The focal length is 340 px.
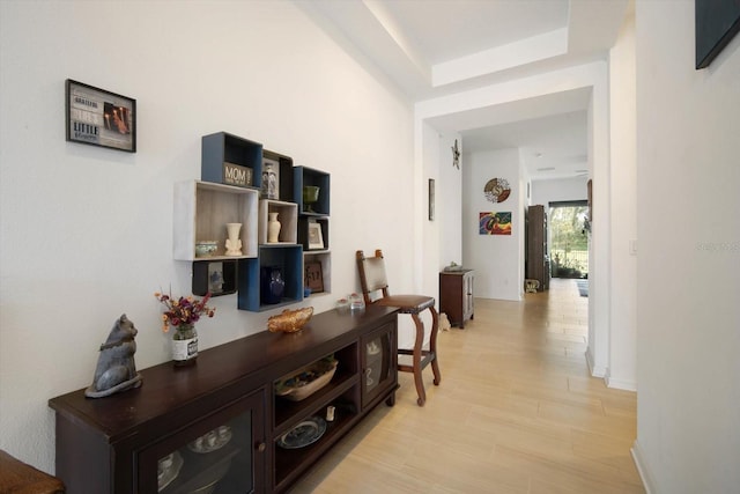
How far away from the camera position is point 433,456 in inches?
75.8

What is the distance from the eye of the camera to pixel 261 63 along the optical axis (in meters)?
1.96

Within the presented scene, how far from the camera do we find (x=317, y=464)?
1695 millimetres

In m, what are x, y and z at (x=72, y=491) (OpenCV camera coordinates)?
(-0.92, 0.75, 1.04)

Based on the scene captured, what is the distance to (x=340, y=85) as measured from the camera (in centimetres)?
265

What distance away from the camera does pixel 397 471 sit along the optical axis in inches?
71.0

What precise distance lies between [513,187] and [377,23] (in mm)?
4903

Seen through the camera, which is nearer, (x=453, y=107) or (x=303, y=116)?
(x=303, y=116)

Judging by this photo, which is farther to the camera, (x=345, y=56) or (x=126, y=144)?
(x=345, y=56)

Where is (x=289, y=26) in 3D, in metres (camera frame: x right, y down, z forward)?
(-0.51, -1.40, 2.15)

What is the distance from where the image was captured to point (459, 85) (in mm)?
3508

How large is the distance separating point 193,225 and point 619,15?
122 inches

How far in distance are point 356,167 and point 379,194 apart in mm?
427

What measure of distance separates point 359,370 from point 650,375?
1455 mm

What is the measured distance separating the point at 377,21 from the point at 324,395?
2.59 m

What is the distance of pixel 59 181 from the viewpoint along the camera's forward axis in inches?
45.6

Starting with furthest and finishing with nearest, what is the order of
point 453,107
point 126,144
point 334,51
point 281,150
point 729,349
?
point 453,107
point 334,51
point 281,150
point 126,144
point 729,349

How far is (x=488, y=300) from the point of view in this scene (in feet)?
21.8

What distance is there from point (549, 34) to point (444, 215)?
289cm

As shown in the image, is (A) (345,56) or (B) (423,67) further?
(B) (423,67)

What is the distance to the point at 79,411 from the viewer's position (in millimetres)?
1017

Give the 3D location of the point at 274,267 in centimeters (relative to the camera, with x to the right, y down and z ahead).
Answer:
(-56, 12, 197)

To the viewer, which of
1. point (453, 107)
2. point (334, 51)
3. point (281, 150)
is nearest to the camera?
point (281, 150)
